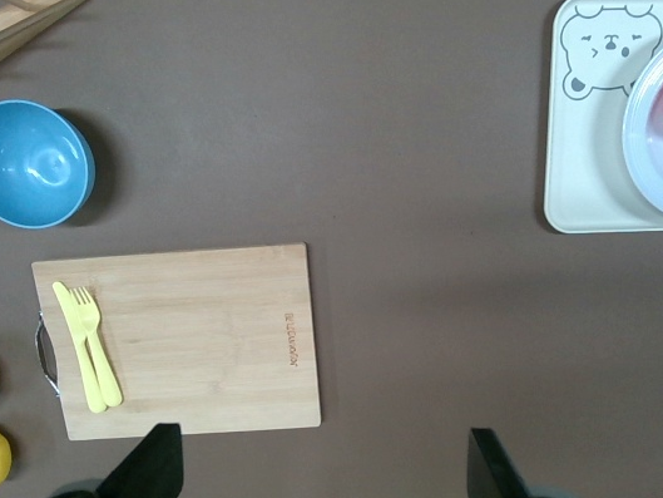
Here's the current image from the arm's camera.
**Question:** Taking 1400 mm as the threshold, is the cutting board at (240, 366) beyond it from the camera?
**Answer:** no

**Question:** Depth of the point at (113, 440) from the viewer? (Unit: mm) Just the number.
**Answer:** 646

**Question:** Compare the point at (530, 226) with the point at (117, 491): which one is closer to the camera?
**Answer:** point at (117, 491)

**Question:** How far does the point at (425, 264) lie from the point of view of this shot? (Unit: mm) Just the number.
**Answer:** 593

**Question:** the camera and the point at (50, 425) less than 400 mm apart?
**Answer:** no

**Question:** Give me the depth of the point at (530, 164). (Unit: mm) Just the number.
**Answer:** 569

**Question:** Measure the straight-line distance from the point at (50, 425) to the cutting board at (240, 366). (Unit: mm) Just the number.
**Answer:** 271

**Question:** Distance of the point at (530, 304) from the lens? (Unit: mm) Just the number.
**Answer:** 596

